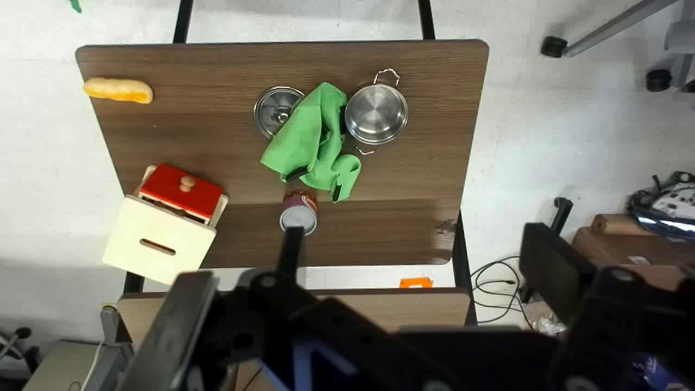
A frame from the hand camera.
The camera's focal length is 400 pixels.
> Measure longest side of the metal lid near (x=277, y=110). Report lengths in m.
about 0.084m
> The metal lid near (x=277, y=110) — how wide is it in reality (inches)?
about 2.2in
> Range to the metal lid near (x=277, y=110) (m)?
about 0.647m
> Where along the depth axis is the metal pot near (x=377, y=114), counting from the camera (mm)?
about 644mm
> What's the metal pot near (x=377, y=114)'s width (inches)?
about 4.0in
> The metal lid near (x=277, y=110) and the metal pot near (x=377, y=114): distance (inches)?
about 6.3in
